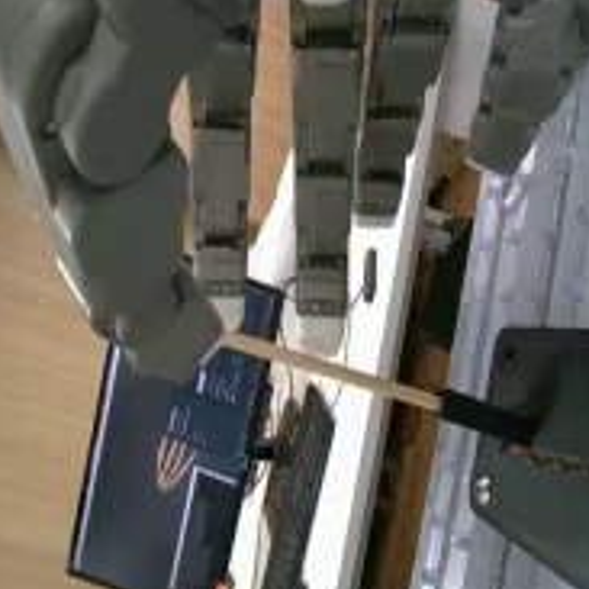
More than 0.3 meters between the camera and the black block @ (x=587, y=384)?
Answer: no
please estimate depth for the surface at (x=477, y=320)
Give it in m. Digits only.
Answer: 0.256
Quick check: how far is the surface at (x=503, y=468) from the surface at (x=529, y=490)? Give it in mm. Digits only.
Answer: 20
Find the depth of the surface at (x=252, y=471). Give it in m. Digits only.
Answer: 1.233
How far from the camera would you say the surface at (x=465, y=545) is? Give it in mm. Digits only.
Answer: 227
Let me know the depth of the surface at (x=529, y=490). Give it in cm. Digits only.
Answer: 17.6
